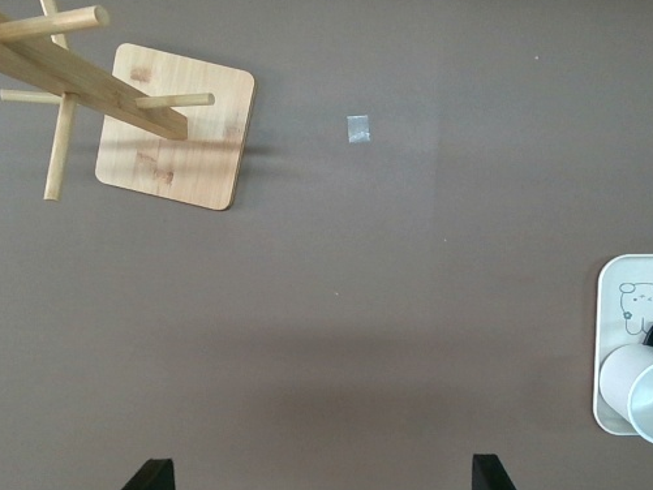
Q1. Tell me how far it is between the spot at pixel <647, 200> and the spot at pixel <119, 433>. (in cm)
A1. approx 69.3 cm

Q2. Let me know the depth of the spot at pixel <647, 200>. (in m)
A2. It's roughly 0.563 m from the lens.

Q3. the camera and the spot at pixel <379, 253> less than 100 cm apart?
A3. yes

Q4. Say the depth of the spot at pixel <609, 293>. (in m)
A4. It's about 0.569 m away.

